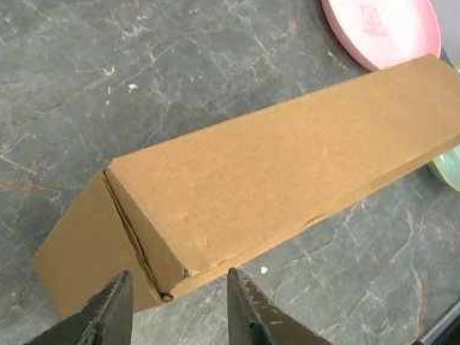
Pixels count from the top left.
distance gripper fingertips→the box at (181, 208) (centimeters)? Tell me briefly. The box at (181, 208) lies roughly 4.7 cm from the fingertips.
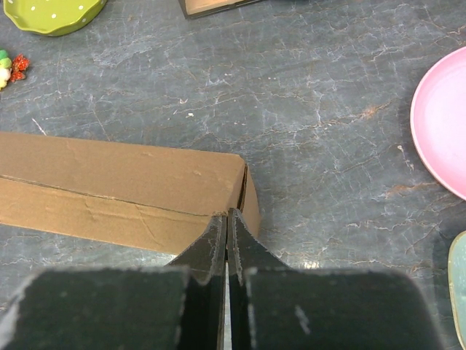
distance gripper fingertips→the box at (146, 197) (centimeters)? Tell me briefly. The box at (146, 197) lies roughly 5.3 cm from the fingertips.
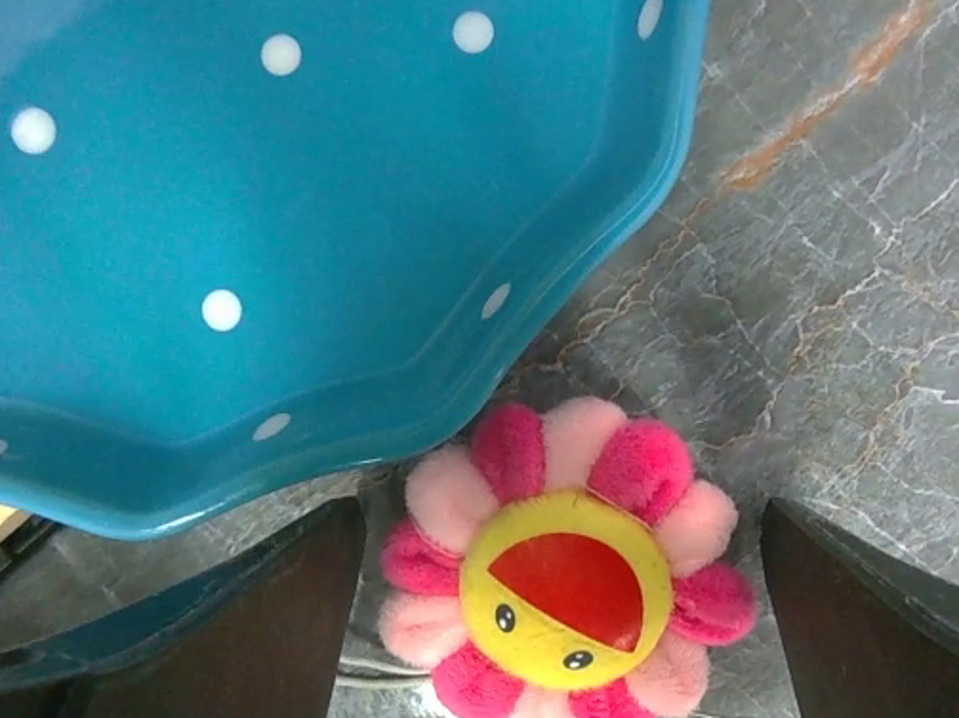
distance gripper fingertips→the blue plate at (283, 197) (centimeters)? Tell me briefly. The blue plate at (283, 197) lies roughly 7.8 cm from the fingertips.
